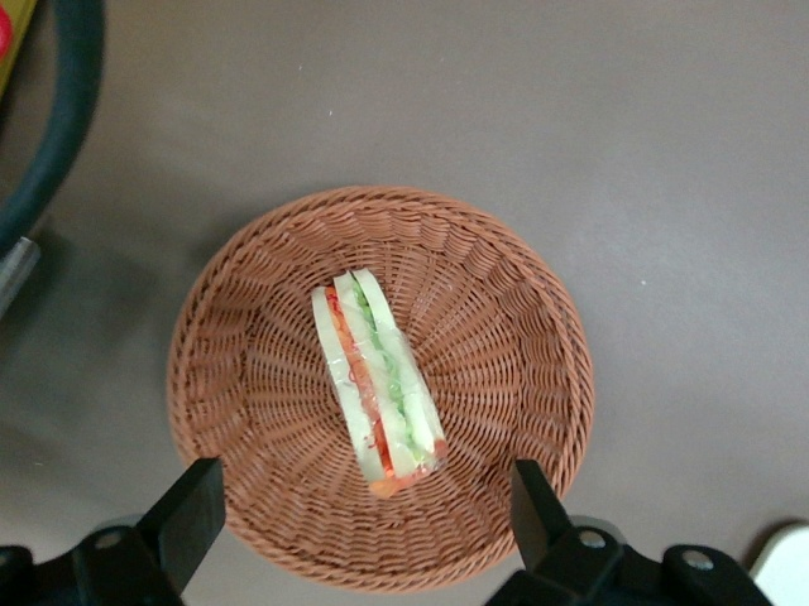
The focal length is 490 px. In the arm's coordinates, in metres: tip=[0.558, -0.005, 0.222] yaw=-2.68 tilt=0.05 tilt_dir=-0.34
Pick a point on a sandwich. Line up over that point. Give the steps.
Sandwich: at (383, 394)
Where the gripper would land: (393, 369)
Offset right in the image ≈ -0.005 m
Offset up in the image ≈ -0.012 m
Image right, in the arm's axes = (cos(yaw), sin(yaw)) = (cos(-2.68), sin(-2.68)) = (-0.895, -0.445)
Image up, in the arm's axes = (-sin(yaw), cos(yaw)) = (0.445, -0.895)
Move = offset right × image right + offset up × image up = -0.005 × (-0.895, -0.445) + (-0.012) × (0.445, -0.895) = (-0.001, 0.013) m
Target = tip + move = (0.558, -0.005) + (-0.001, 0.013) = (0.557, 0.008) m
Distance to move = √((-0.001)² + 0.013²) = 0.013 m
Already lined up (within 0.02 m)? 0.013 < 0.02, so yes
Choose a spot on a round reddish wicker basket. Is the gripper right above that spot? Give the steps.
Round reddish wicker basket: at (484, 312)
Where the gripper would land: (393, 369)
Offset right in the image ≈ 0.063 m
Offset up in the image ≈ 0.022 m
Image right, in the arm's axes = (cos(yaw), sin(yaw)) = (cos(-2.68), sin(-2.68)) = (-0.895, -0.445)
Image up, in the arm's axes = (-sin(yaw), cos(yaw)) = (0.445, -0.895)
Move = offset right × image right + offset up × image up = 0.063 × (-0.895, -0.445) + 0.022 × (0.445, -0.895) = (-0.047, -0.048) m
Target = tip + move = (0.558, -0.005) + (-0.047, -0.048) = (0.511, -0.053) m
Distance to move = √((-0.047)² + (-0.048)²) = 0.067 m
Lined up (within 0.02 m)? 0.067 ≥ 0.02, so no
